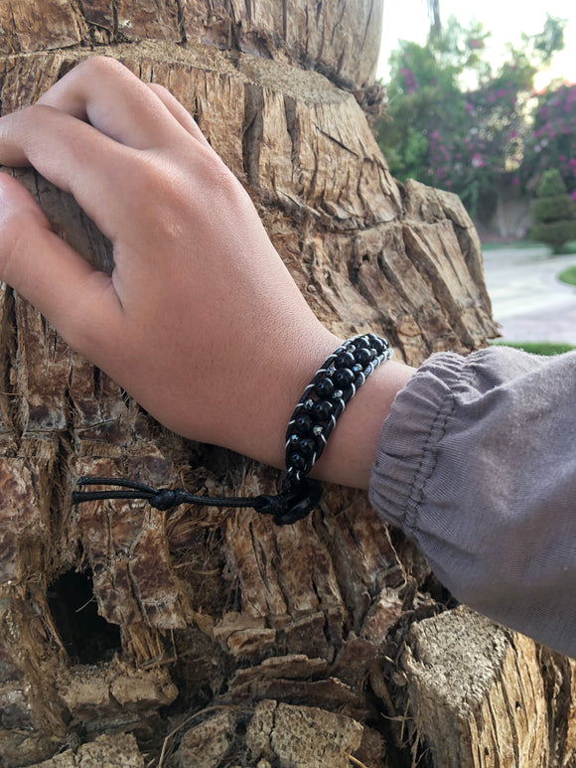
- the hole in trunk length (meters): 0.04
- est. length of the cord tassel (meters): 0.10
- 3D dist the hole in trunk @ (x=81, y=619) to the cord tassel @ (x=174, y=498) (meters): 0.09
